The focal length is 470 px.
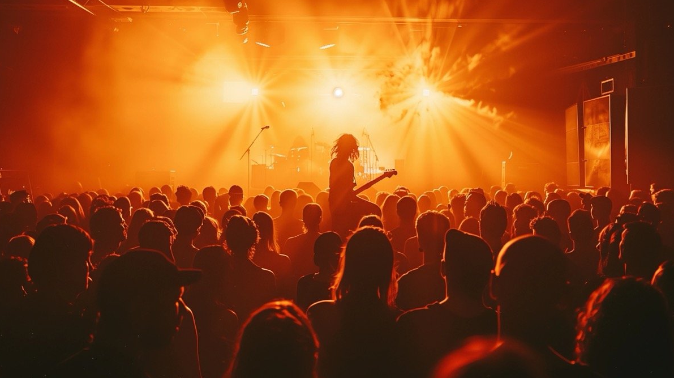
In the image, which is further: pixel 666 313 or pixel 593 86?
pixel 593 86

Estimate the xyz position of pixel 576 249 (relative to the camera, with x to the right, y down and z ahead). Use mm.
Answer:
(2042, 512, 4010)

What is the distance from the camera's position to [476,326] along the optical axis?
6.65ft

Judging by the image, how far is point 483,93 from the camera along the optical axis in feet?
55.1

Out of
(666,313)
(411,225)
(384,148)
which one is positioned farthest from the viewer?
(384,148)

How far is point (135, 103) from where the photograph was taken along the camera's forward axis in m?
16.8

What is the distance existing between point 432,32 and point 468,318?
13.3 m

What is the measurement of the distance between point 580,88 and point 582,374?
49.5 feet

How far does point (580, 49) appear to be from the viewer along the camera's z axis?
45.8 feet

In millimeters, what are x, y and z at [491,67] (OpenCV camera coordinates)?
(5239, -4127, 15923)

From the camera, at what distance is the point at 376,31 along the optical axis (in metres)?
13.7

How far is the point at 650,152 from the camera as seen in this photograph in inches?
424

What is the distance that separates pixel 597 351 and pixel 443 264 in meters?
0.79

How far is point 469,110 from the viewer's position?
1761 centimetres

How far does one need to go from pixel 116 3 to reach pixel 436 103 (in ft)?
37.9

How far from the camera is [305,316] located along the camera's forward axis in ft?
4.55

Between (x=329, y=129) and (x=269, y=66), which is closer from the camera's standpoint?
(x=269, y=66)

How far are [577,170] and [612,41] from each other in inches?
142

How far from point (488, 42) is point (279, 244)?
11.8 meters

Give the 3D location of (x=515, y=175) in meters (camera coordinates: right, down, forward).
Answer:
(5.40, -0.41, 14.22)

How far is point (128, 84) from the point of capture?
16284 millimetres

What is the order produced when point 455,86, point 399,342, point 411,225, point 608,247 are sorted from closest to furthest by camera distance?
point 399,342 < point 608,247 < point 411,225 < point 455,86

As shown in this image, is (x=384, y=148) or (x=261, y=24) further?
(x=384, y=148)
